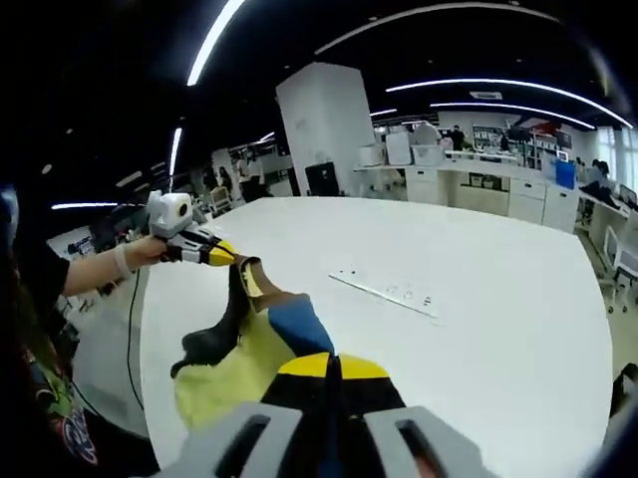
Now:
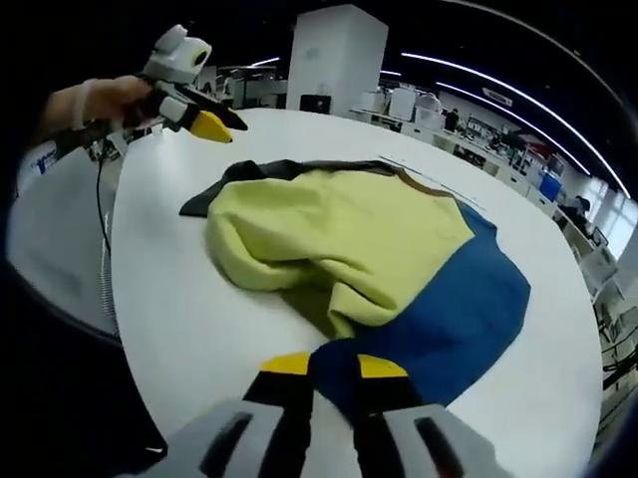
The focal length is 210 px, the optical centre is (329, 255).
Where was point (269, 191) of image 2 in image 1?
[196, 382]
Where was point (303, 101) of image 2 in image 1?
[309, 173]
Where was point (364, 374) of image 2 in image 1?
on the gripper
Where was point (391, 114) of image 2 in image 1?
[391, 162]
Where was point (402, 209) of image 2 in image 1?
hidden
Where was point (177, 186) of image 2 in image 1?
[172, 344]
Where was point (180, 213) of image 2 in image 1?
[172, 374]
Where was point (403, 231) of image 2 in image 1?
hidden
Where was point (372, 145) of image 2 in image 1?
[334, 252]
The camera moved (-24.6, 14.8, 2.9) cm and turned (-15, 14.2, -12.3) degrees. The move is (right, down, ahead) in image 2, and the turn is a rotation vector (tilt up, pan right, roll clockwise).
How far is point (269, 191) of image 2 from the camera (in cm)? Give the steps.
Match in image 1: (196, 382)
Lens distortion: too large to triangulate
Estimated depth ≈ 18.6 cm
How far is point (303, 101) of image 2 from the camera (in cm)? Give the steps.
Match in image 1: (309, 173)
Lens distortion: too large to triangulate
Estimated depth ≈ 219.6 cm
